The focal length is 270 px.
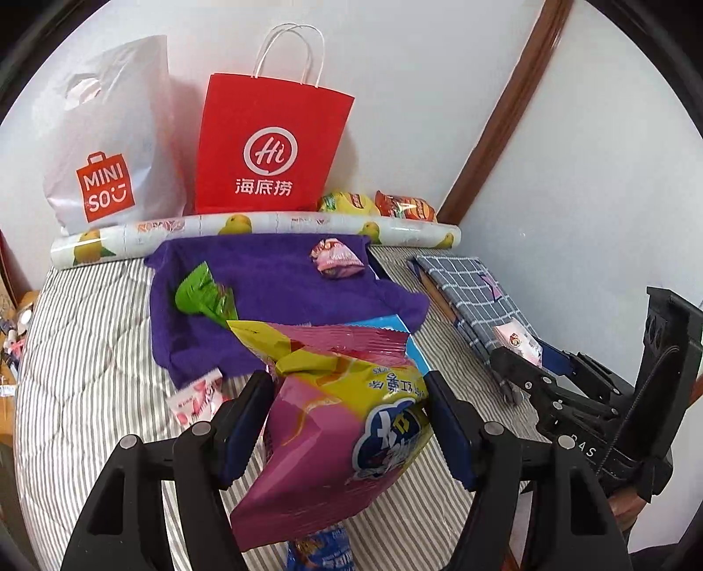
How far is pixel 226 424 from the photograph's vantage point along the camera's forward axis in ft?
0.242

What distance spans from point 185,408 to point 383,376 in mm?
224

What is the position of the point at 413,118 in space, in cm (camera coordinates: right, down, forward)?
(15.3, -42.8, 49.7)

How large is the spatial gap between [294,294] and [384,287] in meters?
0.137

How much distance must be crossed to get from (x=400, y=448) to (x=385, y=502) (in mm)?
199

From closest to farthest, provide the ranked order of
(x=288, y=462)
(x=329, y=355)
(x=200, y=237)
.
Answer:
(x=288, y=462)
(x=329, y=355)
(x=200, y=237)

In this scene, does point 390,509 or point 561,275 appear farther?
point 561,275

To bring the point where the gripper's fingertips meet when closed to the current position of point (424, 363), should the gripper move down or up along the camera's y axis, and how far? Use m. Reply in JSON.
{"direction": "down", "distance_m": 0.031}

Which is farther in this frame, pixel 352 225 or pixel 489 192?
pixel 489 192

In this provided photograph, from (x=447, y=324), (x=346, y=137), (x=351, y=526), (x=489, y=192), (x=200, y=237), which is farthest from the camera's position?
(x=489, y=192)

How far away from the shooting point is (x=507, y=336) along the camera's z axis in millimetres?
161

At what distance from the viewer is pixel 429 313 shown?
1.489 feet

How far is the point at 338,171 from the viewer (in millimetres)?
553

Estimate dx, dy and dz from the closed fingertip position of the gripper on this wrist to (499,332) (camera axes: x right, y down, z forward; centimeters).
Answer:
(10.5, -1.6, 3.4)

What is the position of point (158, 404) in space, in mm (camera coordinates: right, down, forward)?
(-191, 101, 212)

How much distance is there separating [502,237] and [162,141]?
79.4 cm

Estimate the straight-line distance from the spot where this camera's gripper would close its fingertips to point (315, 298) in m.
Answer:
0.260

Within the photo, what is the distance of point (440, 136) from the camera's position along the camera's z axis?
1.835 feet

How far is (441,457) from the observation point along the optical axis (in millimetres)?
271

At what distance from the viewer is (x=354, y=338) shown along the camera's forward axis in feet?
0.364

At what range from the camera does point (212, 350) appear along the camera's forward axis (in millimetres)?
238

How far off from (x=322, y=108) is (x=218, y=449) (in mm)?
432

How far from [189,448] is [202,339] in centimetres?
24.9

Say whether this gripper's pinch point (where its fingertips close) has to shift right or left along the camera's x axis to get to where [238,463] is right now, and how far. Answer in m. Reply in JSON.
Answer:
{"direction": "left", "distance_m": 0.033}

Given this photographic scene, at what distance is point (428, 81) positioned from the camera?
0.419 metres

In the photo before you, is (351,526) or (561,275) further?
(561,275)

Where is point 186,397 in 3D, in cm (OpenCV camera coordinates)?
(-15.9, 9.1, 22.3)
